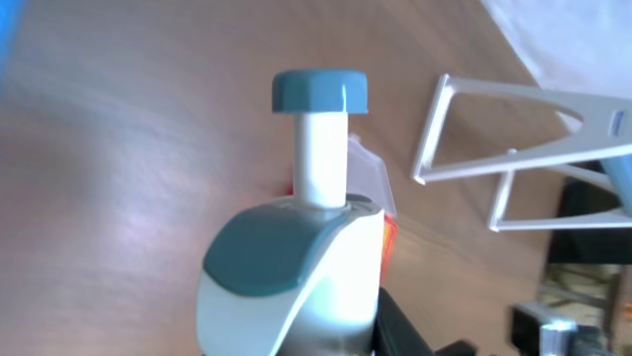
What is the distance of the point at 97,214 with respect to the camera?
0.270 metres

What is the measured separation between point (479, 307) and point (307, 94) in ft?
2.561

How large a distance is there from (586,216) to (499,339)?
0.369 meters

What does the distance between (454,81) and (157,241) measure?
1.514 feet

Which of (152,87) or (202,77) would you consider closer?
(152,87)

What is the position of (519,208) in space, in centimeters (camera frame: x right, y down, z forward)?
(46.0, 6.8, 79.5)

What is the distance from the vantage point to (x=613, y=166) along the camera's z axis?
1.307ft

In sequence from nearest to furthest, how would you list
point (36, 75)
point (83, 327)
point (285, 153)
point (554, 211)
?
point (36, 75) → point (83, 327) → point (285, 153) → point (554, 211)

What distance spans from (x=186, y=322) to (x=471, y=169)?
0.381 m

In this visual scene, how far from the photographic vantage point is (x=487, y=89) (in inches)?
19.00

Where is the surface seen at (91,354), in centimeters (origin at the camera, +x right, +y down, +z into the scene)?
(-18.4, 14.5, 27.6)

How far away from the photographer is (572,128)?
96.2 cm

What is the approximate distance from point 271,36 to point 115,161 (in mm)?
192

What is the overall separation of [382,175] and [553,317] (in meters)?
0.244

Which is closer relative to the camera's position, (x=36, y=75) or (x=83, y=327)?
(x=36, y=75)

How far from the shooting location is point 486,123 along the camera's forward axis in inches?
25.96

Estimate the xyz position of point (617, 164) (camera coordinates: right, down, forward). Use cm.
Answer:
(33.5, -1.5, 39.3)

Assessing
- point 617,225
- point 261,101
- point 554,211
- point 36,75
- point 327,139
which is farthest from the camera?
point 554,211

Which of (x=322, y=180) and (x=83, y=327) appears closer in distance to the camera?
(x=322, y=180)

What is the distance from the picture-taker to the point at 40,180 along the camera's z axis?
24.5cm

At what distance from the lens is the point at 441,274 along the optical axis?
0.608m

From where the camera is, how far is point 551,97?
1.369 ft

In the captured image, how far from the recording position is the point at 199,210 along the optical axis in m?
0.323
